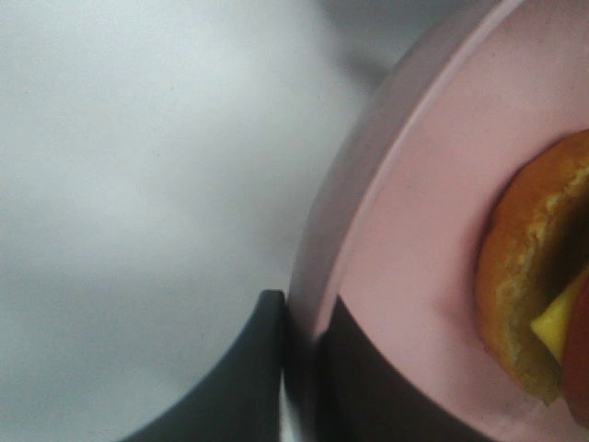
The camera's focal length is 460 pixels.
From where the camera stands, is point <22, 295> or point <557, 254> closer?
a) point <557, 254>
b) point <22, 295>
a) point <557, 254>
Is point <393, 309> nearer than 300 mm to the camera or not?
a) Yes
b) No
a) Yes
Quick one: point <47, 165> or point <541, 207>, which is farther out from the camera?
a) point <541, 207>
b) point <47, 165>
b) point <47, 165>
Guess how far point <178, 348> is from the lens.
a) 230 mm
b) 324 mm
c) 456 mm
a) 230 mm
